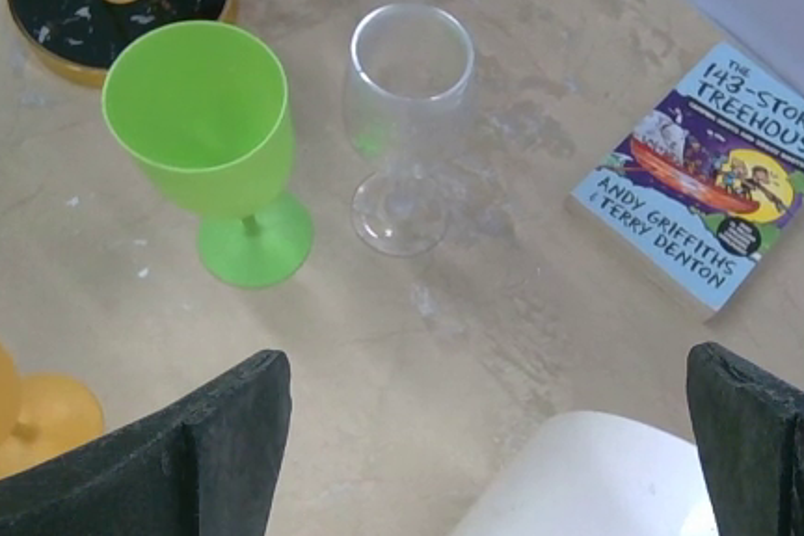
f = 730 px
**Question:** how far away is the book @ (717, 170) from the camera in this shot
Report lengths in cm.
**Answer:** 53.6 cm

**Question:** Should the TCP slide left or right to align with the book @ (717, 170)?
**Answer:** right

